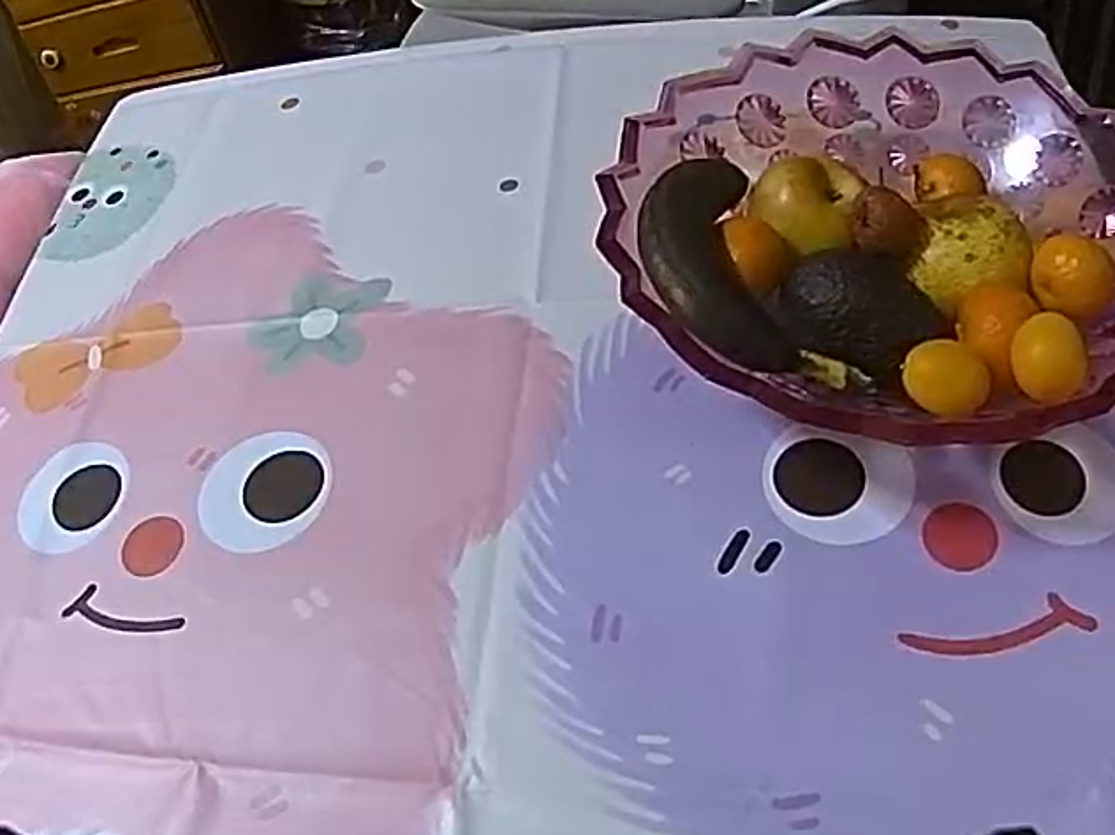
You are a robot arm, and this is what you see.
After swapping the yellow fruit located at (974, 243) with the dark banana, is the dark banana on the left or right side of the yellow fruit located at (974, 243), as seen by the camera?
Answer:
right
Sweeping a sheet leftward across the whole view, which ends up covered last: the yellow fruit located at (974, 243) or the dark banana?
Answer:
the dark banana
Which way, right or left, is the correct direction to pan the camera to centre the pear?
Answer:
right
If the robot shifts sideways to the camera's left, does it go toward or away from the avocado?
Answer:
away from
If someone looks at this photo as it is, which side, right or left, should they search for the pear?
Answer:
right
